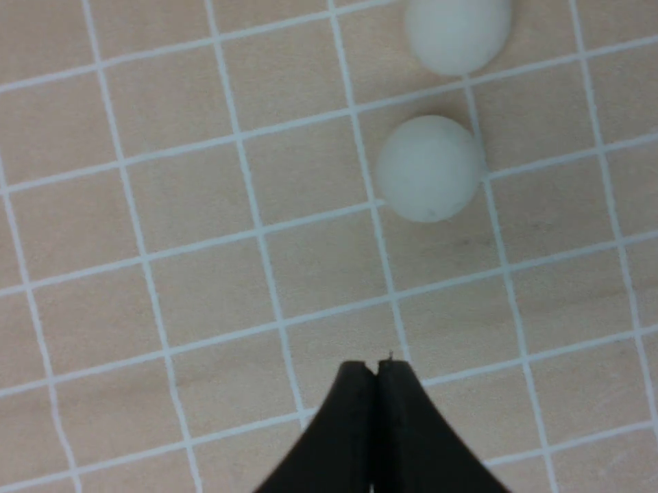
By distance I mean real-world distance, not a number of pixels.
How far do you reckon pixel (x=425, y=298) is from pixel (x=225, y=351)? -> 85 millimetres
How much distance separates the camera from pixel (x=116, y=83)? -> 253 millimetres
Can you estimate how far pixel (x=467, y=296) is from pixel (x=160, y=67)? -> 155 millimetres
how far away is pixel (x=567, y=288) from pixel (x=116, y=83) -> 201 millimetres
